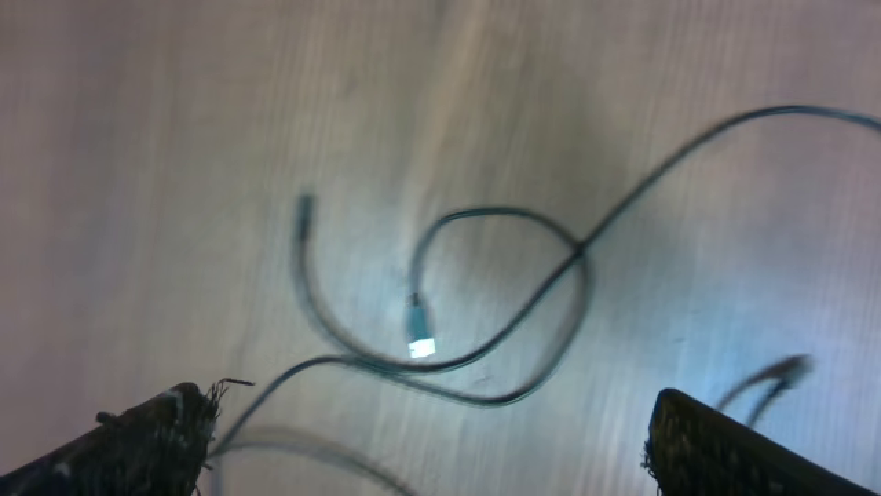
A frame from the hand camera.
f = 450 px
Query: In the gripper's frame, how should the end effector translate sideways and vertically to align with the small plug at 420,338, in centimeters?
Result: left: 1.4 and down: 13.9
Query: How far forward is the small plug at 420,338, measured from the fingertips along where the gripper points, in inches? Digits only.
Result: 8.5
